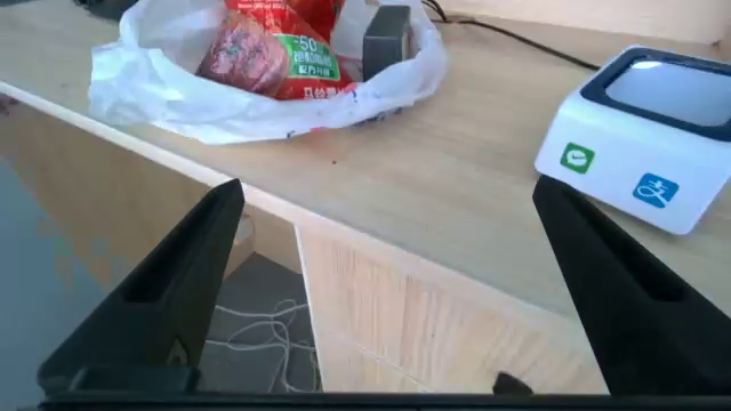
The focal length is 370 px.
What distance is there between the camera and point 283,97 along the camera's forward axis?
0.960 ft

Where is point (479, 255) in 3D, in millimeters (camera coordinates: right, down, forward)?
(67, 29, 217)

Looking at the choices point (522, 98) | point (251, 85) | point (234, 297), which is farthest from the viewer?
point (234, 297)

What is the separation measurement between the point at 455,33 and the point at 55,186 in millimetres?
884

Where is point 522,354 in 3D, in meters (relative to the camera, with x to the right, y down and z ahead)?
(0.089, 0.085, 0.210)

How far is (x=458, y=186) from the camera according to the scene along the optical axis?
0.264 metres

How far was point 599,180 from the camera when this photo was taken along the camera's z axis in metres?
0.230

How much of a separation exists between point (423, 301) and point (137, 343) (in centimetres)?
18.6

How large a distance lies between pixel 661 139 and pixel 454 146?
135mm

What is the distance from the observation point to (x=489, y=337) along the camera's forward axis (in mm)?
216

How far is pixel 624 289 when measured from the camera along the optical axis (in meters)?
0.080

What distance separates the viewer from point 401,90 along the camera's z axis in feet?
0.927

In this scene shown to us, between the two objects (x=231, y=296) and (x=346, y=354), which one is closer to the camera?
(x=346, y=354)

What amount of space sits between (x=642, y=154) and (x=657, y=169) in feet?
0.036

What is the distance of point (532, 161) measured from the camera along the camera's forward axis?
11.26 inches

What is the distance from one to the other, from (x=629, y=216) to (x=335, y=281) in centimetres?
19.8

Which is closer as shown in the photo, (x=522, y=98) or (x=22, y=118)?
(x=522, y=98)

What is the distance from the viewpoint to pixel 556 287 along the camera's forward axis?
20.0 centimetres

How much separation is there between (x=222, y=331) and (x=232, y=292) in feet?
0.481

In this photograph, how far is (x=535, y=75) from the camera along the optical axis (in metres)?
0.404

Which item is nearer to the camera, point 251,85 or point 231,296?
point 251,85

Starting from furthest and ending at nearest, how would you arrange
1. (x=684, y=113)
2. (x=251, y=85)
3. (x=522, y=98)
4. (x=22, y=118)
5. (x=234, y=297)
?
(x=234, y=297), (x=22, y=118), (x=522, y=98), (x=251, y=85), (x=684, y=113)

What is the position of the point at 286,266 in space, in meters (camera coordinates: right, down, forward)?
(-0.296, 0.233, 1.405)
